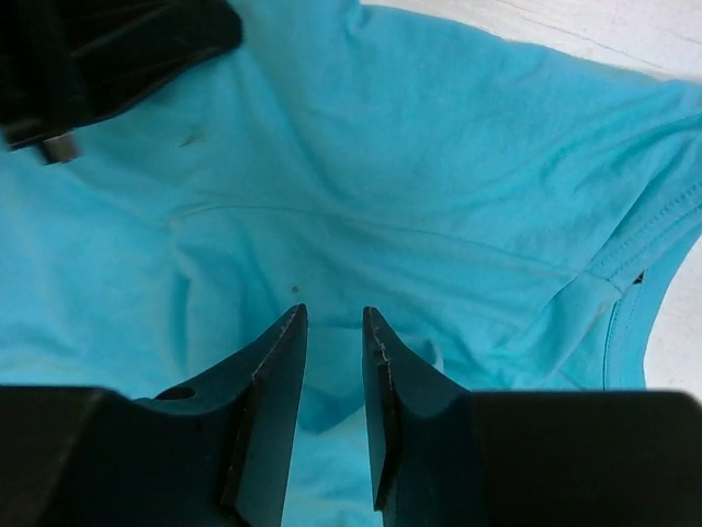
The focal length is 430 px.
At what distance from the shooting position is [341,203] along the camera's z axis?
0.199 metres

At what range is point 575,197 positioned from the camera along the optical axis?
189 mm

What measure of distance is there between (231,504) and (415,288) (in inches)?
5.94

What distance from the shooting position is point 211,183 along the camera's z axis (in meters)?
0.201

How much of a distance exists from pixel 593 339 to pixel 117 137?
245 mm

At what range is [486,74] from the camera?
18.6 centimetres

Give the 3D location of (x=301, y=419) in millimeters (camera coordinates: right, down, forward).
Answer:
(-25, 74, 213)

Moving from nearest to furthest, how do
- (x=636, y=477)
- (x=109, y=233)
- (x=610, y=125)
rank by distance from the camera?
(x=636, y=477) < (x=610, y=125) < (x=109, y=233)

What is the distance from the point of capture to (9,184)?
0.203m

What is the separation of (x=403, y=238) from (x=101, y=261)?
0.147 meters

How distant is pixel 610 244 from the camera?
0.189 m

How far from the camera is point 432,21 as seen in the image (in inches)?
7.18

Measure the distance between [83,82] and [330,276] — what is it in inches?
4.78

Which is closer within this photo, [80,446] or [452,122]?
[80,446]

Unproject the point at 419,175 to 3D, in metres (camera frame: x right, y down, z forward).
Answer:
(0.031, -0.043, 0.195)

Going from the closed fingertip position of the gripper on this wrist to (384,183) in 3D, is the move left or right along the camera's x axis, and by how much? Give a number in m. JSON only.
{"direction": "right", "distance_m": 0.021}

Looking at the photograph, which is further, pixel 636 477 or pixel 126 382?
pixel 126 382

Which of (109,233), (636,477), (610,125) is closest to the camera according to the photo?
(636,477)

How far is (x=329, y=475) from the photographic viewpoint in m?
0.220

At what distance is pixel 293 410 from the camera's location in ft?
0.411

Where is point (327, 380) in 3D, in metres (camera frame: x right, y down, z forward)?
(-0.012, 0.054, 0.211)

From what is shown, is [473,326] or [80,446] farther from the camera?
[473,326]

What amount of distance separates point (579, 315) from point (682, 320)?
6.0cm

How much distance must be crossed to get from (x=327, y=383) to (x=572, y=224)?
0.445 feet

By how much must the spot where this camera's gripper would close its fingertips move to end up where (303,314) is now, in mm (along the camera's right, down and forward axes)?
(-11, 0, 9)

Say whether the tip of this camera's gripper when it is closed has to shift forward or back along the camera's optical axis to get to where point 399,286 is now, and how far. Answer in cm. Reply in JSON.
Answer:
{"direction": "forward", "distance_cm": 5.8}

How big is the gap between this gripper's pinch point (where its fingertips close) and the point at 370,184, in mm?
74
